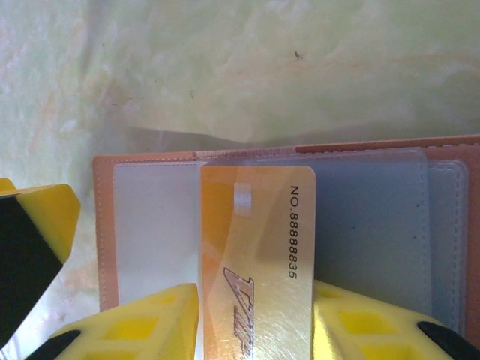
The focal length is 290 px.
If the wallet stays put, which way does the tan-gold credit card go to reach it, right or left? right
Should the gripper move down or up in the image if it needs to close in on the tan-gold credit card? up
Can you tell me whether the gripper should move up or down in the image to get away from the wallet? down
